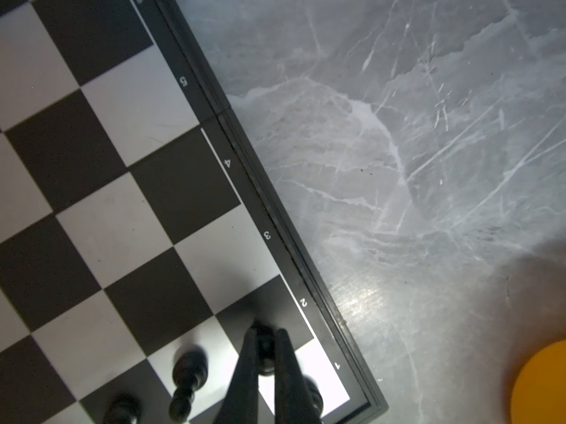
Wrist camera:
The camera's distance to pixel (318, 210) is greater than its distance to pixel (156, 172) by 3.4 cm.
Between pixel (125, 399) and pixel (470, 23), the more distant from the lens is pixel (470, 23).
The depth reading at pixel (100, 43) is 9.3 cm.
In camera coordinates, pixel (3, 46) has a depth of 8.7 cm.
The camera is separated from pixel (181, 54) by 9.8 cm.
